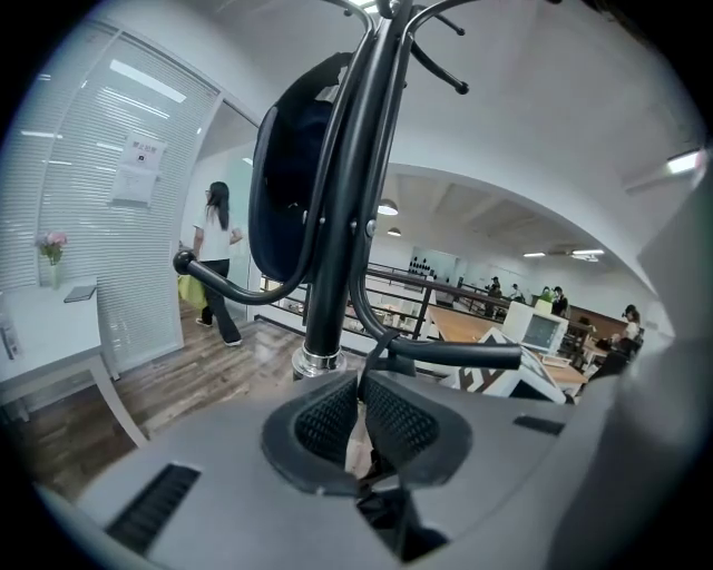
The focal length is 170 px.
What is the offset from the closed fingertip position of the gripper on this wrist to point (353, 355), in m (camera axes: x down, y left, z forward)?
(0.746, 0.044, 1.704)

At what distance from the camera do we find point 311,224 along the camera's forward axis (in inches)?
4.68

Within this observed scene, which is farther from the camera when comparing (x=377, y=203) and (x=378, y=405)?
(x=377, y=203)

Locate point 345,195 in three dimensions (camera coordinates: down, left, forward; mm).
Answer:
(-66, 8, 112)

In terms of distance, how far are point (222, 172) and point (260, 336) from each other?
7.748ft

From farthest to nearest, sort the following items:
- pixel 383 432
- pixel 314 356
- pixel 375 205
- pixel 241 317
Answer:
pixel 241 317 → pixel 314 356 → pixel 375 205 → pixel 383 432

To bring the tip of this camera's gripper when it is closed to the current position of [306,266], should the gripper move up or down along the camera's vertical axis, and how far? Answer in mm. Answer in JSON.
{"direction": "up", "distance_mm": 68}

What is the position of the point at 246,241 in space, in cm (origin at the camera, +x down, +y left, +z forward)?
(-56.3, 138.8, 184.9)

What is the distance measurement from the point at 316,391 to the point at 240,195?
8.378ft

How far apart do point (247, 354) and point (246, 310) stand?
2.595 ft

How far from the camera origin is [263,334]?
1.788 metres

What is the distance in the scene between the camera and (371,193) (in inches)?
4.35

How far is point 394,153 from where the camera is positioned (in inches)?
57.13

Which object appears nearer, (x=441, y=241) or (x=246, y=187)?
(x=246, y=187)

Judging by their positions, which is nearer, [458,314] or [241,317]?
[458,314]

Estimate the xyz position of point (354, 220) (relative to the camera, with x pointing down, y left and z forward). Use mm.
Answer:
(-47, 1, 116)

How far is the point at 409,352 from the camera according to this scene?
0.110m

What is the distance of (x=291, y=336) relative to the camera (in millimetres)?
1913

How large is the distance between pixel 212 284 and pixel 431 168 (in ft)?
6.332

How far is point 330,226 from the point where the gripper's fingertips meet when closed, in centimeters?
10.1

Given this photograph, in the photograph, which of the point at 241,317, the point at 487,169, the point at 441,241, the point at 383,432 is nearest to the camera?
the point at 383,432

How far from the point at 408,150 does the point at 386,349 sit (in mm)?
2005

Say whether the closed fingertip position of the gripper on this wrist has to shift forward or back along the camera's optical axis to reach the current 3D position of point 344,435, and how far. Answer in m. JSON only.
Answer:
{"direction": "back", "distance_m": 0.028}

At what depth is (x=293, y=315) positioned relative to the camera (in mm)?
2107

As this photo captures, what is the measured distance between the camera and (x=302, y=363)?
141mm

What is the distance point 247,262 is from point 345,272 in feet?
7.394

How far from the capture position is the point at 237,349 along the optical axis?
1398 mm
